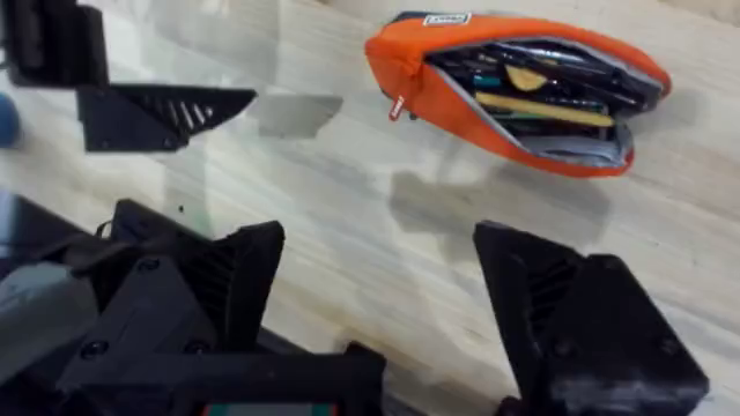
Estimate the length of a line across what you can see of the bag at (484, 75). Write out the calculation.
Actual size ≈ 21.1 cm
Endpoints: (367, 39), (626, 119)
Size in pixels = √((626 − 367)² + (119 − 39)²) = 271 px
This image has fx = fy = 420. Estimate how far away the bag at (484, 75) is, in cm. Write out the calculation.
Depth = focal length × actual size ÷ size in pixels = 420 × 21.1 ÷ 271 = 32.7 cm
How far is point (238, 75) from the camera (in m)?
0.451
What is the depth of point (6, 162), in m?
0.566
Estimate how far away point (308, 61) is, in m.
0.428
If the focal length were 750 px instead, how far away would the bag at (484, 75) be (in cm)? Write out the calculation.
Depth = focal length × actual size ÷ size in pixels = 750 × 21.1 ÷ 271 = 58.4 cm
